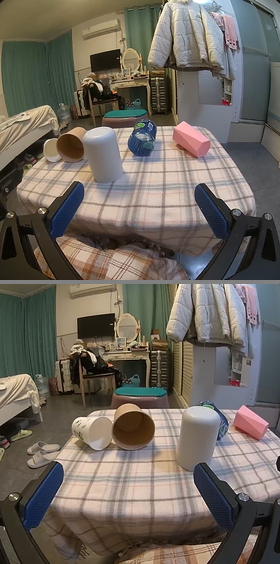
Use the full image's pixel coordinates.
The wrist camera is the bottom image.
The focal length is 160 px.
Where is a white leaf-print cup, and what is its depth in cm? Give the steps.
Position in the image: (92, 431)
Edge pixels: (92, 417), (92, 448)
Apparent size = 448 - 417 = 31 px
Physical size ≈ 6.4 cm
Distance = focal length * physical size / apparent size = 160 * 6.4 / 31 = 33.0 cm
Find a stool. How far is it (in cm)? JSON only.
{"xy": [140, 398], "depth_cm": 85.0}
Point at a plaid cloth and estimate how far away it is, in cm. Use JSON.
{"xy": [134, 486], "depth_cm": 23.6}
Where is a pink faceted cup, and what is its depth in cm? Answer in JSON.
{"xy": [252, 423], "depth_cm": 32.2}
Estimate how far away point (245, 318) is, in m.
0.791
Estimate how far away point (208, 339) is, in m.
0.905
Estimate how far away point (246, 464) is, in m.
0.244
